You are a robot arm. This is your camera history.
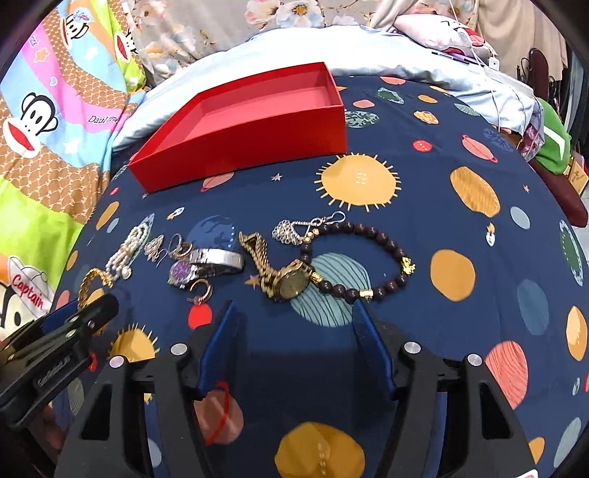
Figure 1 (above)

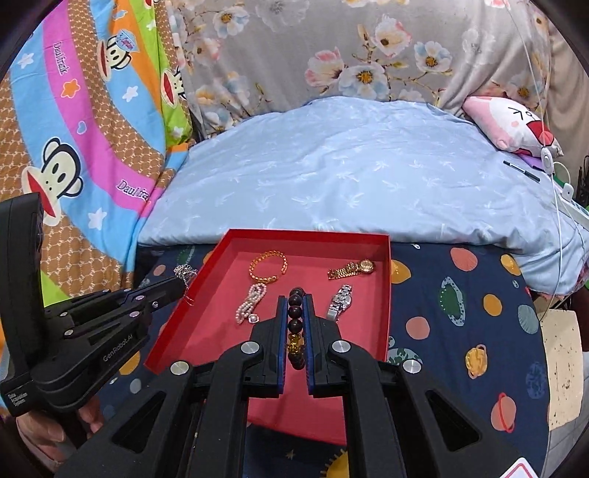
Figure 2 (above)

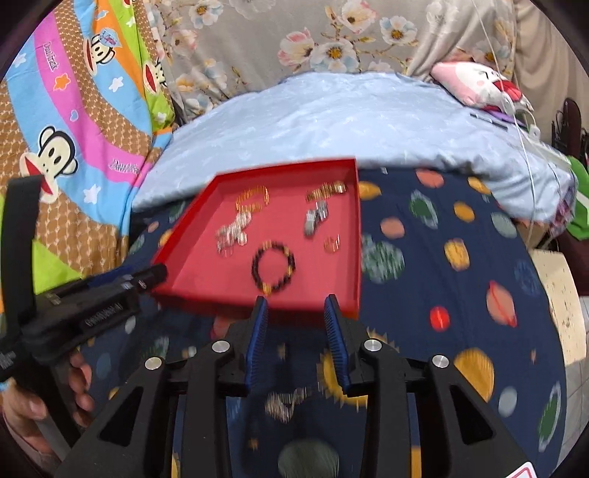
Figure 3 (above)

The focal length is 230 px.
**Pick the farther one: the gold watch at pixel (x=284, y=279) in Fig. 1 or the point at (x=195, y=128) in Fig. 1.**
The point at (x=195, y=128) in Fig. 1.

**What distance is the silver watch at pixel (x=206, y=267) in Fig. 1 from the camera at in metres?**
Approx. 0.148 meters.

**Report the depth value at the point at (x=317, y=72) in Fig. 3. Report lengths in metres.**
Approx. 0.826 meters.

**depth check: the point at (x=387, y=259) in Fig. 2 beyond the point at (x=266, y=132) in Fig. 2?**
Nope.

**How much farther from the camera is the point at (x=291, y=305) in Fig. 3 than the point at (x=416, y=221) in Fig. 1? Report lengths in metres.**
0.023 meters.

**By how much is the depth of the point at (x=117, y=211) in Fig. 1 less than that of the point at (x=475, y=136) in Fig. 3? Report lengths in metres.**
0.109 meters.

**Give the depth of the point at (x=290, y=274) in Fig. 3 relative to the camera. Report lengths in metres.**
Approx. 0.245 meters.

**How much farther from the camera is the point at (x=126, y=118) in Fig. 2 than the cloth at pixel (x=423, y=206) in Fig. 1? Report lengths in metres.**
0.349 meters.

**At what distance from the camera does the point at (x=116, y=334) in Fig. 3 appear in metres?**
Approx. 0.238 meters.

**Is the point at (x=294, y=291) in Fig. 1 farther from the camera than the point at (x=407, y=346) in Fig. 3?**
Nope.

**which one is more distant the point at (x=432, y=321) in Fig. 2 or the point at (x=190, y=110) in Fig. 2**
The point at (x=190, y=110) in Fig. 2.

